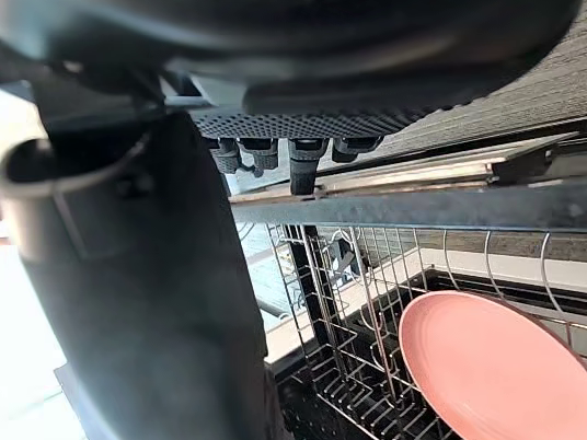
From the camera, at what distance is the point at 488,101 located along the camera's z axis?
710 millimetres

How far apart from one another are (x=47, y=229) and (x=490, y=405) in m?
0.457

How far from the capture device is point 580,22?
1.779 ft

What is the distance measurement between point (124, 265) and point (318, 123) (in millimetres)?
55

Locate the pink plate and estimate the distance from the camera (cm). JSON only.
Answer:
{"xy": [502, 385], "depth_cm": 34.6}

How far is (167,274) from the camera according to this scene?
0.177 feet

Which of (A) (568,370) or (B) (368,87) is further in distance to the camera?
(A) (568,370)

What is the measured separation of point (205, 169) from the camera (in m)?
0.061

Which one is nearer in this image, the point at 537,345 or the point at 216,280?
the point at 216,280

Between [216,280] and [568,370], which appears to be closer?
[216,280]

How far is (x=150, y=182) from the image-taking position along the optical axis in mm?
51

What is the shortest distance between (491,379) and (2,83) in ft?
1.468

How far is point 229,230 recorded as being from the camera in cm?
6.5

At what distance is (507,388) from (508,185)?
0.354 m

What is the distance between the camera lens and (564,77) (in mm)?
585

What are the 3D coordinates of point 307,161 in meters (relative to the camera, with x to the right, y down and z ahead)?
(0.006, -0.026, 0.149)

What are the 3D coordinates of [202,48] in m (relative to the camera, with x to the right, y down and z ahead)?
(-0.012, -0.023, 0.045)

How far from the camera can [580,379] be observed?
27.3 cm
